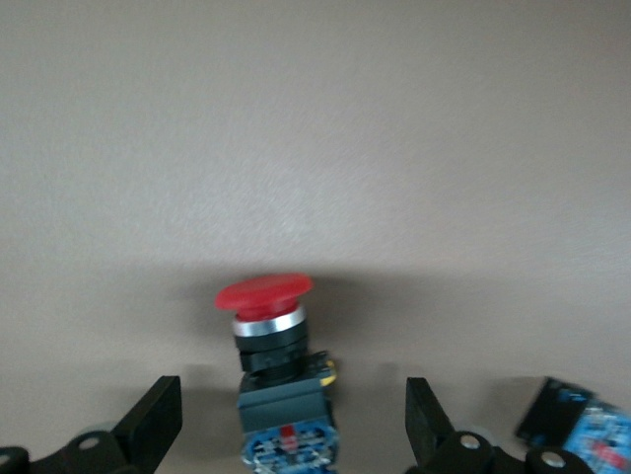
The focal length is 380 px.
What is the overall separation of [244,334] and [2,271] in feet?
0.37

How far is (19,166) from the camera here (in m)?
0.16

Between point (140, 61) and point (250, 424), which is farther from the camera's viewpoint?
point (140, 61)

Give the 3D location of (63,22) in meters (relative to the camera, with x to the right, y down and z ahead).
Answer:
(-0.112, -0.096, 0.166)

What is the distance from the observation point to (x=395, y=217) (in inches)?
6.81

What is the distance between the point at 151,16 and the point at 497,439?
0.25 meters

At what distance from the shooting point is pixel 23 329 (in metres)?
0.16

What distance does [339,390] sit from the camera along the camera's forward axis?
6.72 inches

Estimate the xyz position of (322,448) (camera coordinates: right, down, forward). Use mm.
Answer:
(2, 78, 143)

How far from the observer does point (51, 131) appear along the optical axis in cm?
16.5

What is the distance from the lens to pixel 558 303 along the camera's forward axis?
0.18 meters

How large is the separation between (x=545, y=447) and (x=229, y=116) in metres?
0.16

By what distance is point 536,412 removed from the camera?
0.17 meters

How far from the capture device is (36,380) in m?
0.16

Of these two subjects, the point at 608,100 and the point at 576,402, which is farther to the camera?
the point at 608,100

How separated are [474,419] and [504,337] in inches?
1.56
